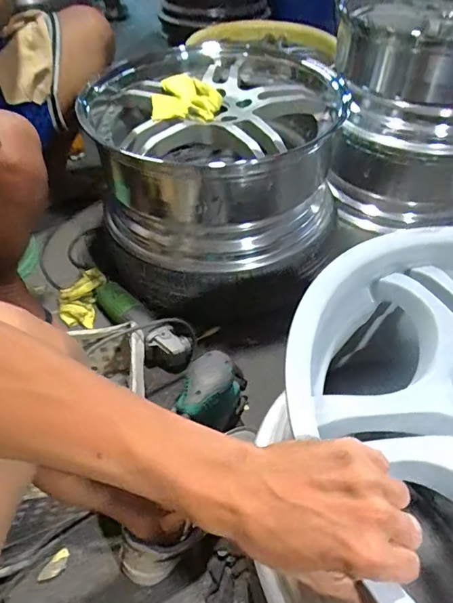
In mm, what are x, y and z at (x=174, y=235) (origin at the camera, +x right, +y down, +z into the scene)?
(-99, -126, 870)

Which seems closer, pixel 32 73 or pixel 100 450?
pixel 100 450

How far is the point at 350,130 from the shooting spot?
3.675ft

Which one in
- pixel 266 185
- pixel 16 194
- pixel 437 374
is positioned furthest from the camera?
pixel 266 185

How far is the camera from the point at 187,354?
877 mm

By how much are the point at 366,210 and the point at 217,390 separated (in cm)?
89.6

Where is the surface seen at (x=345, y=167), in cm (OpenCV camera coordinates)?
(30.9, -35.0, 118.3)

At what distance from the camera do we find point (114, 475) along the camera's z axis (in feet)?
0.855

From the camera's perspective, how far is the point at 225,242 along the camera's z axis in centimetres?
84.3

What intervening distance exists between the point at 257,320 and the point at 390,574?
68.4cm

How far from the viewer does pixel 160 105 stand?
88.5cm

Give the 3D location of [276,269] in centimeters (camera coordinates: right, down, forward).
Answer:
(9.7, -6.3, 88.5)

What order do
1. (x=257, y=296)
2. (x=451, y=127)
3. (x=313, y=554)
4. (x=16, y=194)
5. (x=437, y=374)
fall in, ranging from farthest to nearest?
(x=451, y=127)
(x=257, y=296)
(x=16, y=194)
(x=437, y=374)
(x=313, y=554)

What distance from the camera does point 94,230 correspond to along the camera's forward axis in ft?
4.018

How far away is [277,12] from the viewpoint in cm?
216.1

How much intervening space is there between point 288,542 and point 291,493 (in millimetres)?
26

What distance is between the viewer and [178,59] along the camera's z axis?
988 millimetres

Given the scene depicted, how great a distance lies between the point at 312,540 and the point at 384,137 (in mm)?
1051

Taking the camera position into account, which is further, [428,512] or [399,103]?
[399,103]

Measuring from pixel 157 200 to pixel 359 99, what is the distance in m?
0.612

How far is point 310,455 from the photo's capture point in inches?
11.08

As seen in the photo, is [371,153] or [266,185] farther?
[371,153]

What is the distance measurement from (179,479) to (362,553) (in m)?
0.108
